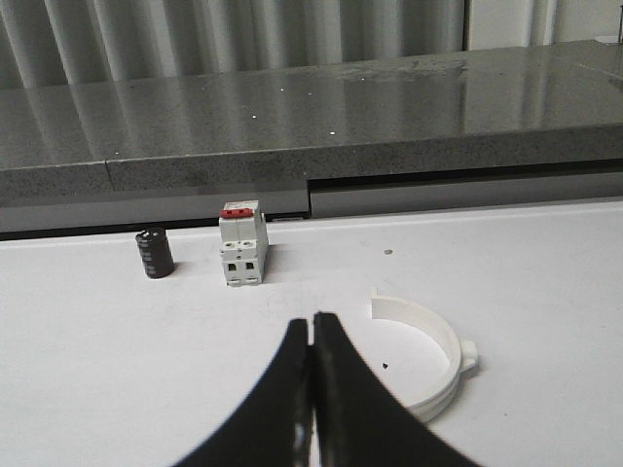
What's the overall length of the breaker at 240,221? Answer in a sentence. My estimate is 8.3 cm.
